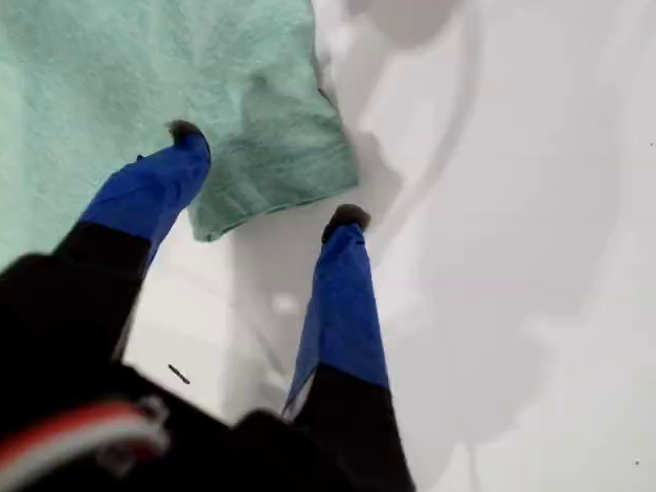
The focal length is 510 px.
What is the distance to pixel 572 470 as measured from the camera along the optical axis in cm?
25.1

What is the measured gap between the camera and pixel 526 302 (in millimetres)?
231

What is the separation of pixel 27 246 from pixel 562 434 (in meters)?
0.309

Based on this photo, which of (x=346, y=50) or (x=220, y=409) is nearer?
(x=346, y=50)

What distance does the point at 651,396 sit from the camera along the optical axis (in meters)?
0.232

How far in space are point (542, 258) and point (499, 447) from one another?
0.330 ft

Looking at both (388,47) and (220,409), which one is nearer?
(388,47)

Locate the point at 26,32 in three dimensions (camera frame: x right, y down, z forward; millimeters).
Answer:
(-153, -108, 262)

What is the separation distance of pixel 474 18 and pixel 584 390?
17.1cm

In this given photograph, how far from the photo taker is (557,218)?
0.218 metres

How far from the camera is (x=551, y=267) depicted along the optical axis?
0.224m

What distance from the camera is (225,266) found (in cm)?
28.5

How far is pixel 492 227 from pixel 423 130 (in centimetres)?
5.2

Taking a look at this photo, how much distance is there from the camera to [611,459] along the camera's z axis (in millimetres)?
245

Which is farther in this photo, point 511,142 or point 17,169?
point 17,169

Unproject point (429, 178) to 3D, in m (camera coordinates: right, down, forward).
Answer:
(0.044, -0.030, 0.225)

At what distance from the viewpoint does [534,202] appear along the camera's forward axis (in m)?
0.218

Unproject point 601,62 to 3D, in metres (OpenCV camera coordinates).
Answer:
(0.104, -0.070, 0.198)

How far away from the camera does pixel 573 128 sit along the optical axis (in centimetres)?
20.7

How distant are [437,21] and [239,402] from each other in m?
0.232
